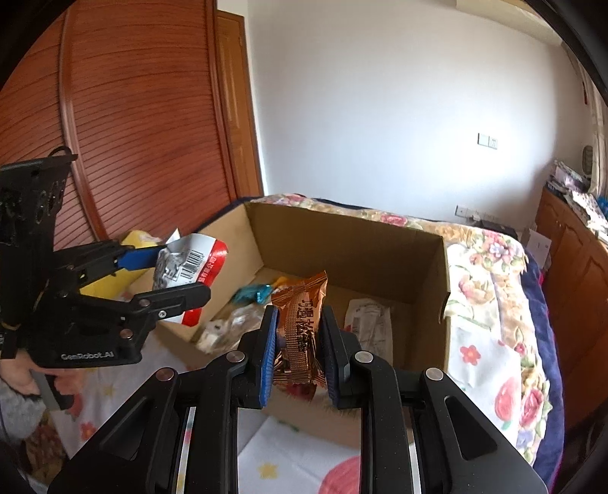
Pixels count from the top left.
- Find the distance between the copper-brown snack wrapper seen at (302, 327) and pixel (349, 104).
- 1838 millimetres
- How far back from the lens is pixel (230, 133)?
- 1009 millimetres
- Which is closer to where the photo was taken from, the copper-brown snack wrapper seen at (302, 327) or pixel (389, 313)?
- the copper-brown snack wrapper seen at (302, 327)
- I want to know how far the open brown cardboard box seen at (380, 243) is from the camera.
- 295 millimetres
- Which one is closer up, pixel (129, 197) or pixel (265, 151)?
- pixel (129, 197)
